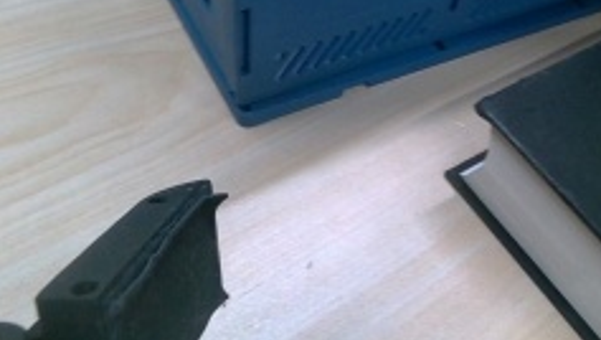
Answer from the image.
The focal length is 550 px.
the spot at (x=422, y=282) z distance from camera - 16.3 centimetres
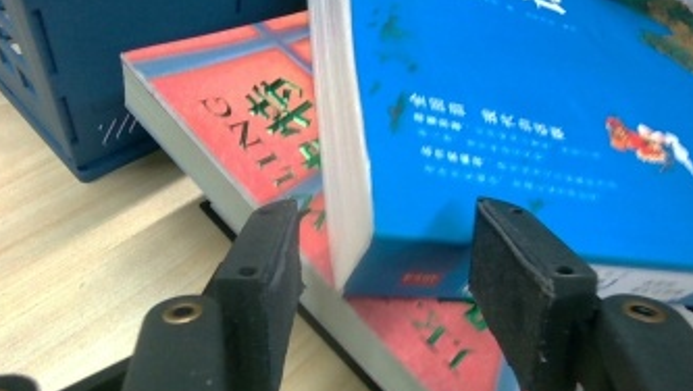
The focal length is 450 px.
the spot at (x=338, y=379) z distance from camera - 18.0 centimetres
